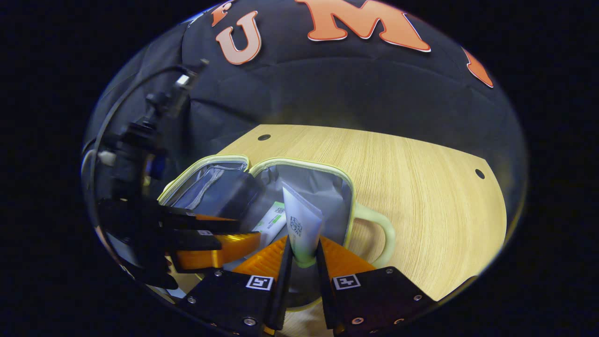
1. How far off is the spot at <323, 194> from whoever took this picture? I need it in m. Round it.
0.29 m.
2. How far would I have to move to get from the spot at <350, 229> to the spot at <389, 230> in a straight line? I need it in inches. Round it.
3 in.
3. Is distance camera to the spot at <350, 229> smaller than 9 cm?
No.
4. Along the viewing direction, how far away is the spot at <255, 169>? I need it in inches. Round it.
11 in.
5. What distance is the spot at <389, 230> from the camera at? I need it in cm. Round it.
18 cm.
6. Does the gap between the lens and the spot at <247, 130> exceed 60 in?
No.
